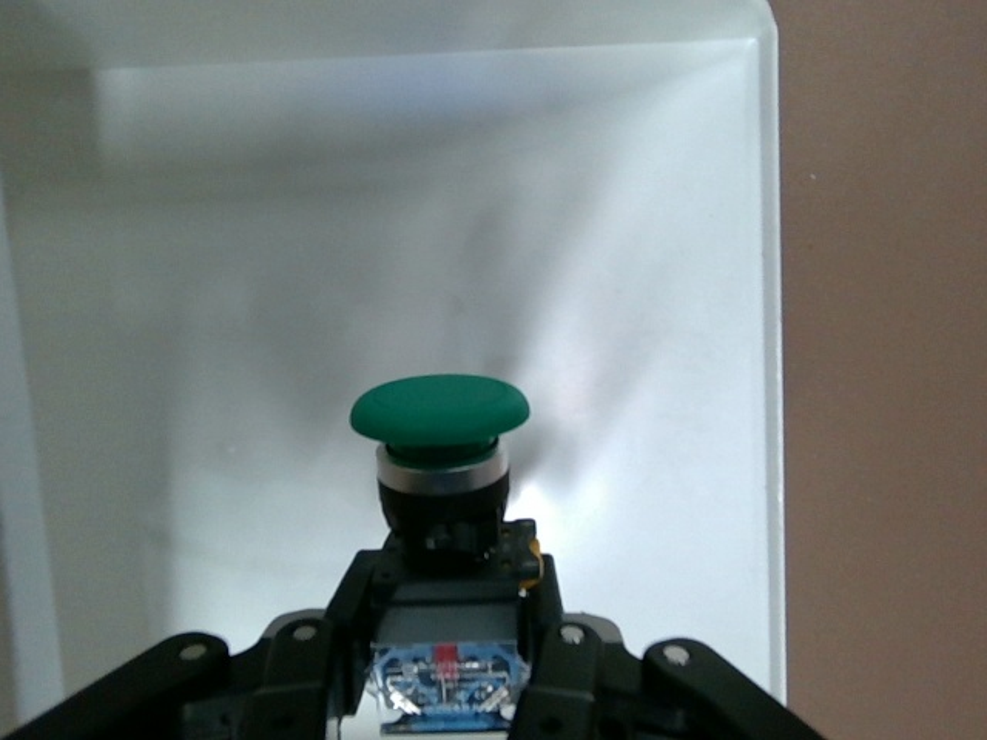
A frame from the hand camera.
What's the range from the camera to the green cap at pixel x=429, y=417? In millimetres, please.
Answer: 128 millimetres
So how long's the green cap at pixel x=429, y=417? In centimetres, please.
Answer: 3.8 centimetres
